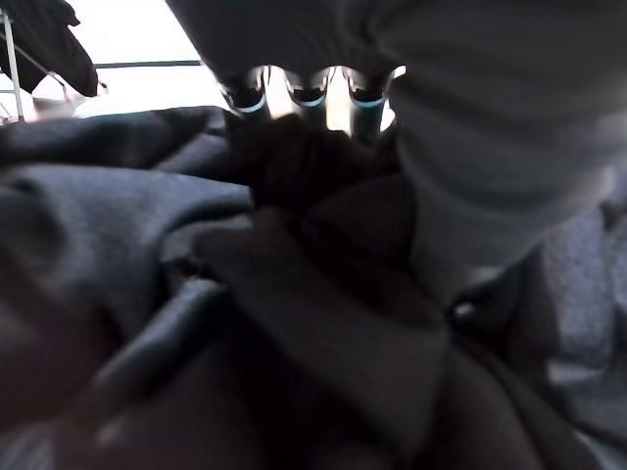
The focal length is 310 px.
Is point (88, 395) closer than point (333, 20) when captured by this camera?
No

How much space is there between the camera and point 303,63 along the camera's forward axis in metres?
0.073

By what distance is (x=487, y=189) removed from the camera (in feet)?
0.198

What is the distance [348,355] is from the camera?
7.5cm

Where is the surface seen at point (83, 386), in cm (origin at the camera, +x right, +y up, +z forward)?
(-7.3, -4.2, 9.5)

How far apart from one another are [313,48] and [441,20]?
0.034 m

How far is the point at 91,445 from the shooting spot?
7.7cm

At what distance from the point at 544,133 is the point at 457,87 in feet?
0.051

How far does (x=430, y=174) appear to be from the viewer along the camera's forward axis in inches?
2.52

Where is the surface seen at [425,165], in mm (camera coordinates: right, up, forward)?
(22, 18, 63)

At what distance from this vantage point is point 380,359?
76 mm

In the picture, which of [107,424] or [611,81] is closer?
[611,81]

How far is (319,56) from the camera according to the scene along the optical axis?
2.79 inches

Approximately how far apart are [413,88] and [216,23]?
1.76 inches

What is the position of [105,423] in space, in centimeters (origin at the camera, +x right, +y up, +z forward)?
(-5.6, -4.5, 8.0)

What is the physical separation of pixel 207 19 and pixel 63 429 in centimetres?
10.6

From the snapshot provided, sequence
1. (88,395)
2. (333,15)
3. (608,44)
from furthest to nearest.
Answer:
1. (88,395)
2. (333,15)
3. (608,44)

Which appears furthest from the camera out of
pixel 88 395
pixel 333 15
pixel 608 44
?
pixel 88 395

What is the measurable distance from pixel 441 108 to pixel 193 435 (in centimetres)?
9.3

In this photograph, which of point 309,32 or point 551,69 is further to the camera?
point 309,32

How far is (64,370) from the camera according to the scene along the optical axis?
0.309ft

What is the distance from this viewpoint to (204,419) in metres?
0.081
